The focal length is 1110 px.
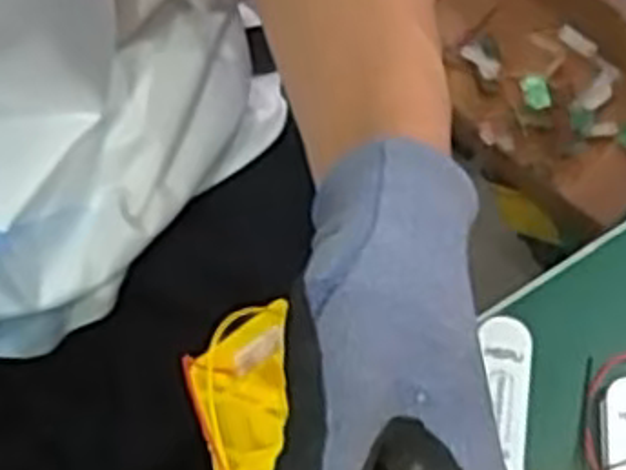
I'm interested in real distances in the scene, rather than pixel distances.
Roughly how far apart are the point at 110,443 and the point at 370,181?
24.5cm

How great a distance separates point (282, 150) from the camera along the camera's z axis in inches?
21.28

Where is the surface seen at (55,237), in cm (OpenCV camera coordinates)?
(-10.6, 0.1, 44.9)

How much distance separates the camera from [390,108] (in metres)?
0.354

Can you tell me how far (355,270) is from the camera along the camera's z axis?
0.975 ft

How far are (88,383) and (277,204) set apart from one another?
12.7cm

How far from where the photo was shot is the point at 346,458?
0.267 metres

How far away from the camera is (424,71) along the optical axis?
1.197ft

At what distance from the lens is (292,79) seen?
407mm

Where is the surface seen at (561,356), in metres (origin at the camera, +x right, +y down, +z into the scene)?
(0.088, 0.043, 0.393)

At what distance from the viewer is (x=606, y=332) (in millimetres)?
397

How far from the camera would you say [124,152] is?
1.531 ft

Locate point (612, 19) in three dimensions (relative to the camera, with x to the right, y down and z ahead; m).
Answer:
(0.338, -0.243, 1.278)

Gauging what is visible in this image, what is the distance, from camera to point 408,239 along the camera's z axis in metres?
0.308

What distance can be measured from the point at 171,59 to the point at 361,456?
0.824 ft
